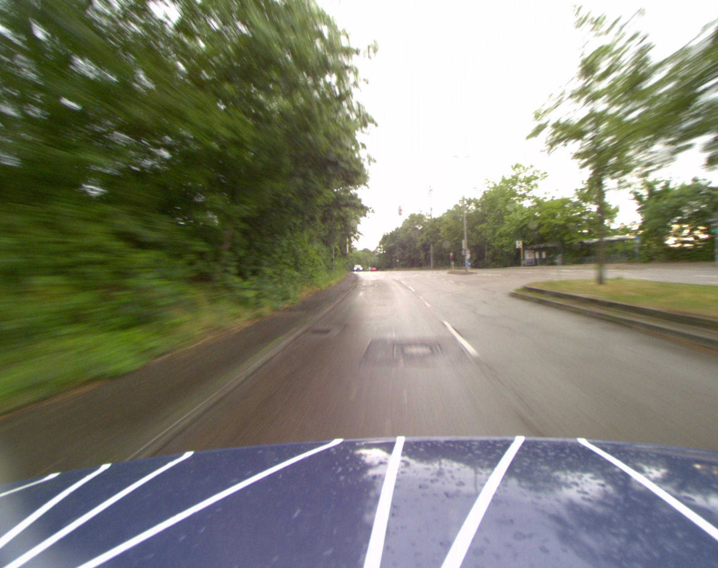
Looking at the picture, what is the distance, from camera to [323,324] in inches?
386

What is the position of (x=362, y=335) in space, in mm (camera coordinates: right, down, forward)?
(135, 1145, 8102)

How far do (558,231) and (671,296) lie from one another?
37.9 metres

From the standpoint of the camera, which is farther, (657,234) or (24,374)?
(657,234)

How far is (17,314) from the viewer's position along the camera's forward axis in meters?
4.89

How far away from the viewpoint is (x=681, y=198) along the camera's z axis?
27639 mm

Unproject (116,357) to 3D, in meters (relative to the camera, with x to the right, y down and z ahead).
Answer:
(-3.30, 0.99, 5.43)

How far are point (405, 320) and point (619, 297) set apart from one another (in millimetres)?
6674

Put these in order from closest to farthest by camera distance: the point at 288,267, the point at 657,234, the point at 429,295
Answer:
the point at 288,267, the point at 429,295, the point at 657,234

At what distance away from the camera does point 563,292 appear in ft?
40.2

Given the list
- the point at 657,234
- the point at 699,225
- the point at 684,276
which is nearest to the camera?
the point at 684,276

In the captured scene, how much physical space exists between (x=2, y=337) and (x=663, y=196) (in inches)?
1690

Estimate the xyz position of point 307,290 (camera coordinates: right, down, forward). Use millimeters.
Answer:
(-2004, 252, 15108)

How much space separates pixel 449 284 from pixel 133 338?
20.8 meters

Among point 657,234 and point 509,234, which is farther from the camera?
point 509,234

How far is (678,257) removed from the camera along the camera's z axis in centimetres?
2814

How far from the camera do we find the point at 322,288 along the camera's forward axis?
18381mm

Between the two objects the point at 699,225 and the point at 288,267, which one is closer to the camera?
the point at 288,267

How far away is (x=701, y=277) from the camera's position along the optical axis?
57.6 ft

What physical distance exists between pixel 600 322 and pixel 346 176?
7387 mm

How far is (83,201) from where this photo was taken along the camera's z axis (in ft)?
22.4

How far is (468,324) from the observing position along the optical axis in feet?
31.0

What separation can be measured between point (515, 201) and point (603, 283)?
4024 cm
